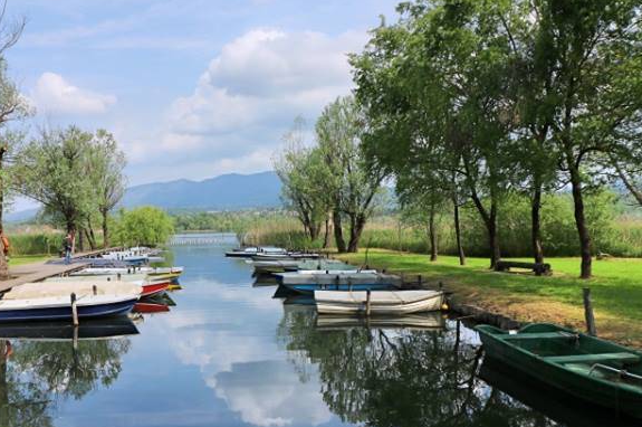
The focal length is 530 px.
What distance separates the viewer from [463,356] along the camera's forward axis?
12587mm

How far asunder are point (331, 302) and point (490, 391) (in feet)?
25.5

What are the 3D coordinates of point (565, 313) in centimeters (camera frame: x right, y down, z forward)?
(573, 243, 1335)

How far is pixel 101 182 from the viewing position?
46.1 metres

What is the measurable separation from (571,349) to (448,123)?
42.5ft

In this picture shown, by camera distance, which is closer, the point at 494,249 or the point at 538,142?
the point at 538,142

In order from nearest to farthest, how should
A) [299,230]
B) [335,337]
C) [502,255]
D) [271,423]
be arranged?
[271,423] → [335,337] → [502,255] → [299,230]

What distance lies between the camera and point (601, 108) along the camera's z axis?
701 inches

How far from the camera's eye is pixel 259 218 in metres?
61.8

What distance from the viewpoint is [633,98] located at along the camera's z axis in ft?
51.4

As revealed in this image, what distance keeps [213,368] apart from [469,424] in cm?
539

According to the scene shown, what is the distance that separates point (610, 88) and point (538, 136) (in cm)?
275

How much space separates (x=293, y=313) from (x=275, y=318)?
3.49 feet

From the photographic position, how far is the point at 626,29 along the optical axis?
17.8 meters

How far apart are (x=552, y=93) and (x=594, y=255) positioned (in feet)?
47.6

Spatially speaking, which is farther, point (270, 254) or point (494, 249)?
point (270, 254)

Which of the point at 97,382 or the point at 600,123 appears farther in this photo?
the point at 600,123

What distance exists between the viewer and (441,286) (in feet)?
63.4

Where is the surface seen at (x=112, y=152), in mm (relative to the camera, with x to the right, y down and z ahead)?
(-19505, -5602, 48138)

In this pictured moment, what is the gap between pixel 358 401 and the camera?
30.2 ft

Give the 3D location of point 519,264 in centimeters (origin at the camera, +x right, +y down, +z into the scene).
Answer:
(784, 212, 2243)

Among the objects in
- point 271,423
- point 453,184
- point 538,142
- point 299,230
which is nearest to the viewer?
point 271,423

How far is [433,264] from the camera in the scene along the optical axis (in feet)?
92.0
